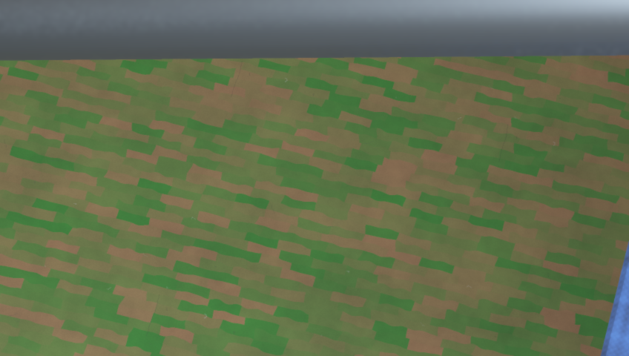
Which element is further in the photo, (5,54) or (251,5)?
(5,54)

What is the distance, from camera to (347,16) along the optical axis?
0.629 meters

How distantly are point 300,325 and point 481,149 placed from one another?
23.3 centimetres

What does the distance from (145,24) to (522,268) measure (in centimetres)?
136.4

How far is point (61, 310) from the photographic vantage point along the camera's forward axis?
1978mm

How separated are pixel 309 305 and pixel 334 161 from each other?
14.2 centimetres

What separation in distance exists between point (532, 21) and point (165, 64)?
1.505 m

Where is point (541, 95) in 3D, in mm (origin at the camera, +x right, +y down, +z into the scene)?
(200, -73, 2084)

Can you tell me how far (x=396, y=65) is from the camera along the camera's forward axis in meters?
2.100

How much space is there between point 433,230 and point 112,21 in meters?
1.368

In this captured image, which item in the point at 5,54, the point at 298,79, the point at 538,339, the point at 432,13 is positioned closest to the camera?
the point at 432,13

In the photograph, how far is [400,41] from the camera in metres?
0.630

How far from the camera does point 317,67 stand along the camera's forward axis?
2.099m

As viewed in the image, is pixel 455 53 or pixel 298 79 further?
pixel 298 79

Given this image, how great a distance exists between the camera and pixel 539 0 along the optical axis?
605 mm

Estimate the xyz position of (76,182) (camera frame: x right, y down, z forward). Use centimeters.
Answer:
(-20.5, 0.4, 204.0)

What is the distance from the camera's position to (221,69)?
209.8cm

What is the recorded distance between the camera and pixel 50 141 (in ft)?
6.762

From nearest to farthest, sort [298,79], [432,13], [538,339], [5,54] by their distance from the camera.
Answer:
[432,13] → [5,54] → [538,339] → [298,79]

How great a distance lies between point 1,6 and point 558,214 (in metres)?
1.385

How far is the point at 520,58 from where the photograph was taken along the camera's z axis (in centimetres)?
210.4

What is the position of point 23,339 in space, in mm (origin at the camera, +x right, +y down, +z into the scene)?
(-242, 134, 1964)
